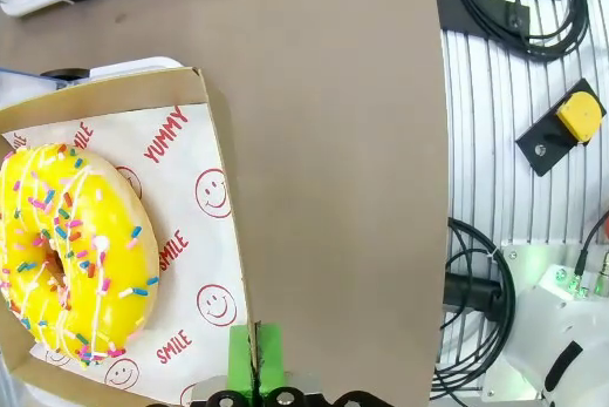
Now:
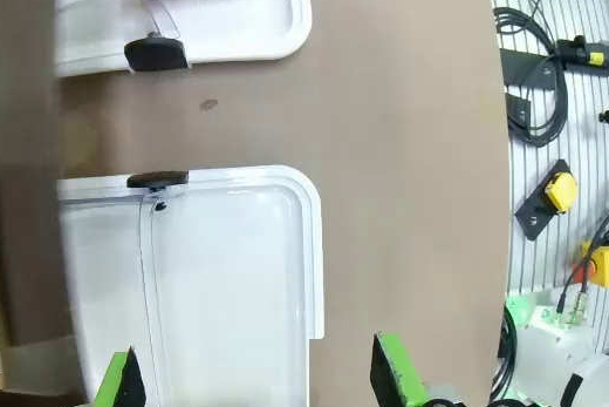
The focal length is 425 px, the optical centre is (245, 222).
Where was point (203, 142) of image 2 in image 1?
[114, 49]
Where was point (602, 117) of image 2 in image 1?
out of view
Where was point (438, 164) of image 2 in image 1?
[339, 50]
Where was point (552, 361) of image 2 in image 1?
[550, 332]
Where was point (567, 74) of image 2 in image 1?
out of view
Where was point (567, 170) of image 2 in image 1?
[587, 91]
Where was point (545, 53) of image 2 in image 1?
out of view
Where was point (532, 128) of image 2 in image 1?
[533, 36]
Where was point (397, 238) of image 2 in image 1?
[289, 129]
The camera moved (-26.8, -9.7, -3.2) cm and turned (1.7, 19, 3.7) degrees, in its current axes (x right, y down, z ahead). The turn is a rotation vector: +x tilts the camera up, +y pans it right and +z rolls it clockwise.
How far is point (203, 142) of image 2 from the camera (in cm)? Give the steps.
Match in image 1: (114, 49)
Lens distortion: too large to triangulate
Depth by eye ≈ 42.1 cm
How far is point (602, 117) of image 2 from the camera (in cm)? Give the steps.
Match in image 1: out of view, so can't triangulate
Depth by eye ≈ 58.2 cm
